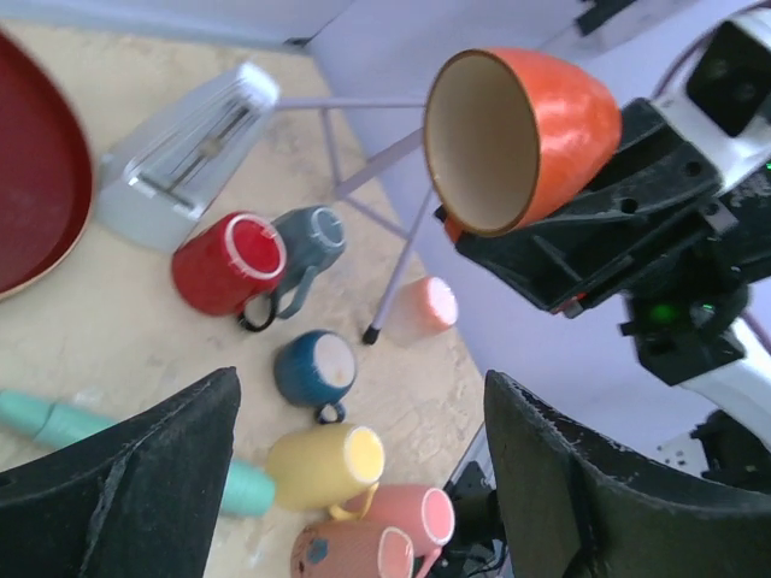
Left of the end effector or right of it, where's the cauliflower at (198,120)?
The camera can't see the cauliflower from here.
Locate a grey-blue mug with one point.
(315,235)
